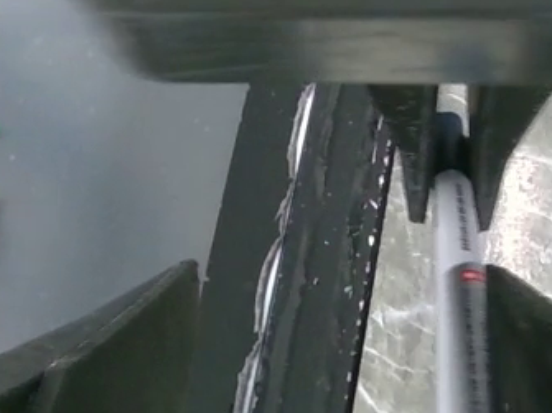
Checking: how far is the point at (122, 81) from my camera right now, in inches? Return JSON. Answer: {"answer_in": 21.6}
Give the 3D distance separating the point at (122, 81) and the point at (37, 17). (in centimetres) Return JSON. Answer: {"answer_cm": 16.2}
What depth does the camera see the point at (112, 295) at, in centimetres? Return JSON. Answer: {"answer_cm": 47.5}
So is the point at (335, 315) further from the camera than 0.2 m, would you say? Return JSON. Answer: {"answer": true}
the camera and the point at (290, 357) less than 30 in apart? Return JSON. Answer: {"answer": true}
